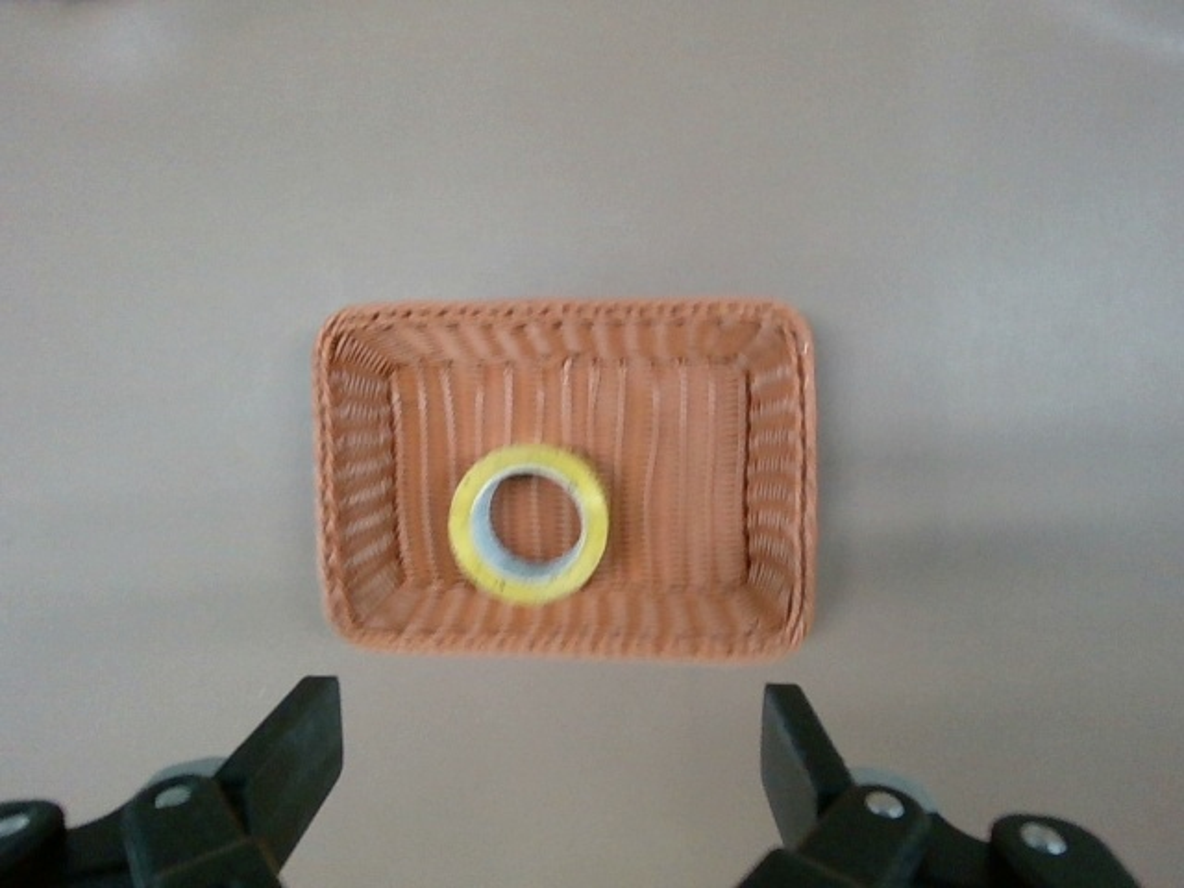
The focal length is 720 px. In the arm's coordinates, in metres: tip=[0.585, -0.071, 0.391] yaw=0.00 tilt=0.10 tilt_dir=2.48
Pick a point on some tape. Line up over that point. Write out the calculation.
Tape: at (520, 581)
Where the gripper would land: (624, 518)
Offset right in the picture ≈ -0.071 m
Offset up in the picture ≈ -0.037 m
Picture right, in the arm's axes = (cos(yaw), sin(yaw)) = (cos(0.00), sin(0.00)) = (1.000, 0.000)
Picture up, in the arm's axes = (-sin(yaw), cos(yaw)) = (0.000, 1.000)
Move = offset right * picture right + offset up * picture up = -0.071 * (1.000, 0.000) + (-0.037) * (0.000, 1.000) = (-0.071, -0.037) m
Target = tip + move = (0.585, -0.071) + (-0.071, -0.037) = (0.514, -0.108) m
Distance to move = sqrt((-0.071)^2 + (-0.037)^2) = 0.080 m
Already lined up (within 0.02 m)? 0.080 >= 0.02, so no
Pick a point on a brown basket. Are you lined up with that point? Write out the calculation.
Brown basket: at (685, 398)
Where the gripper would land: (624, 518)
Offset right in the picture ≈ 0.047 m
Offset up in the picture ≈ 0.091 m
Picture right, in the arm's axes = (cos(yaw), sin(yaw)) = (cos(0.00), sin(0.00)) = (1.000, 0.000)
Picture up, in the arm's axes = (-sin(yaw), cos(yaw)) = (0.000, 1.000)
Move = offset right * picture right + offset up * picture up = 0.047 * (1.000, 0.000) + 0.091 * (0.000, 1.000) = (0.047, 0.091) m
Target = tip + move = (0.585, -0.071) + (0.047, 0.091) = (0.632, 0.020) m
Distance to move = sqrt(0.047^2 + 0.091^2) = 0.102 m
Lined up (within 0.02 m)? 0.102 >= 0.02, so no
